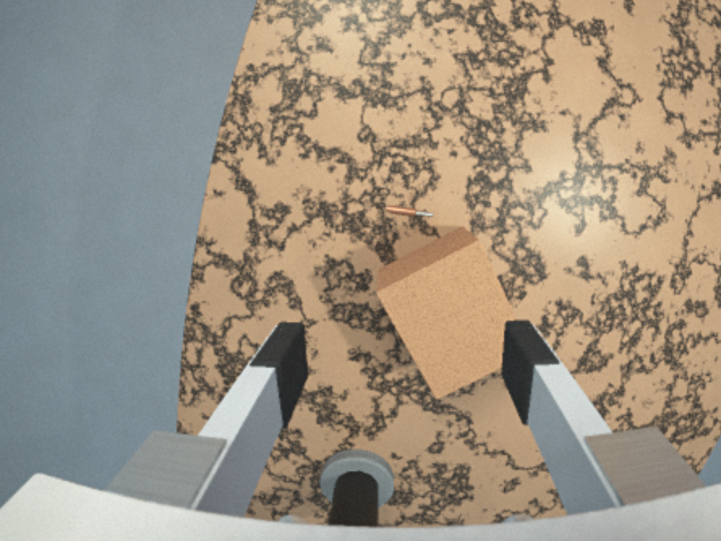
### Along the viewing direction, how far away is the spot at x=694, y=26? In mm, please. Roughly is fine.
365

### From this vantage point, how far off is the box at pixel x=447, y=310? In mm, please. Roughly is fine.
370

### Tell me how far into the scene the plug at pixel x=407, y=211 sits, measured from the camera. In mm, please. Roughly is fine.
433

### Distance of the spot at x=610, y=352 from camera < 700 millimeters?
Yep

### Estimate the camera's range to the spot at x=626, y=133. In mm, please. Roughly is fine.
404

